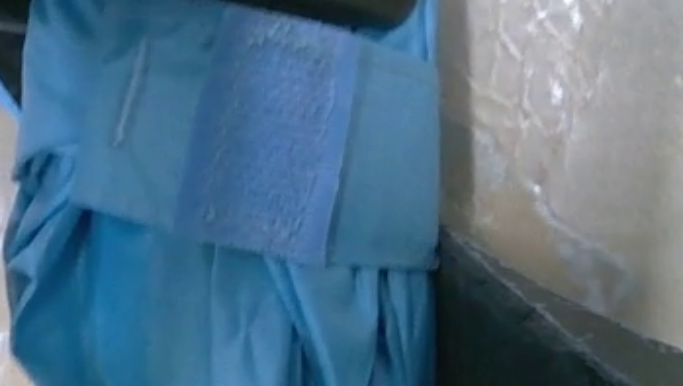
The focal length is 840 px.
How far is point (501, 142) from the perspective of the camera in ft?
0.496

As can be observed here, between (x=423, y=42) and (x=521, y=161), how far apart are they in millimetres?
36

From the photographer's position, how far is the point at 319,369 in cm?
11.1

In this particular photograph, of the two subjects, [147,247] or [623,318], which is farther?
[623,318]

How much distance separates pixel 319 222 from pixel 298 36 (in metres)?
0.024

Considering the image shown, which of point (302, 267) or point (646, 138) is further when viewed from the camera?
point (646, 138)

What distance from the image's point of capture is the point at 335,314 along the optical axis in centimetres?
11.2

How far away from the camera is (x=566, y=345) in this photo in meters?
0.099

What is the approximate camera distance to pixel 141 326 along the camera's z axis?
0.362 feet

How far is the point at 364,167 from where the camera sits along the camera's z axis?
11.4cm

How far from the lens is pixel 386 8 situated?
0.115 meters

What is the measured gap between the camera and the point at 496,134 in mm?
151

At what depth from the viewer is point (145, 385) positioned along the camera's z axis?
111 mm

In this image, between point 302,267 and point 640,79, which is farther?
point 640,79

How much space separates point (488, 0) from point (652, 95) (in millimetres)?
30

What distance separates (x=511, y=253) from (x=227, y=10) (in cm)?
7.5

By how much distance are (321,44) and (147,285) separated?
0.127ft

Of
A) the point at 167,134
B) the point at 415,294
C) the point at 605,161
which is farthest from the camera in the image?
the point at 605,161

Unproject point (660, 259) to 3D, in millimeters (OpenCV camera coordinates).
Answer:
(51, 10, 147)

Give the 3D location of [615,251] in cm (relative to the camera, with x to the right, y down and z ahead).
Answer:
(4.4, 0.9, 14.9)

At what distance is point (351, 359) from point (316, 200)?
0.070ft

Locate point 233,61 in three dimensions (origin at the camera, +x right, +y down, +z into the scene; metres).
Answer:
(-0.014, -0.016, 0.103)

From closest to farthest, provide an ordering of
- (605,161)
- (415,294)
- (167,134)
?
(167,134), (415,294), (605,161)
